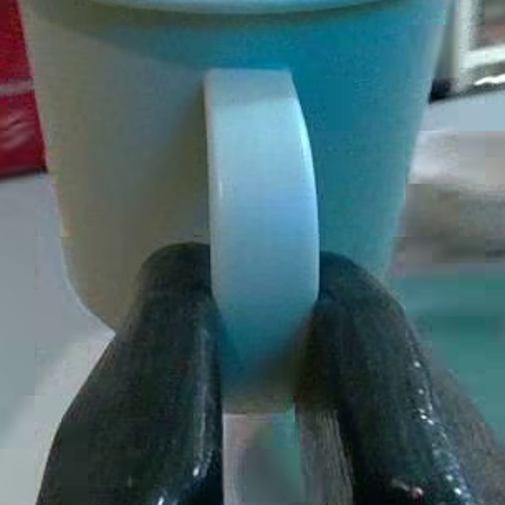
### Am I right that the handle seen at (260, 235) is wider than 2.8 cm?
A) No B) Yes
A

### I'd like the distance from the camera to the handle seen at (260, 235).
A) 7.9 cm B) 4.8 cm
A

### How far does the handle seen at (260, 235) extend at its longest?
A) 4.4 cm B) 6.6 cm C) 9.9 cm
A

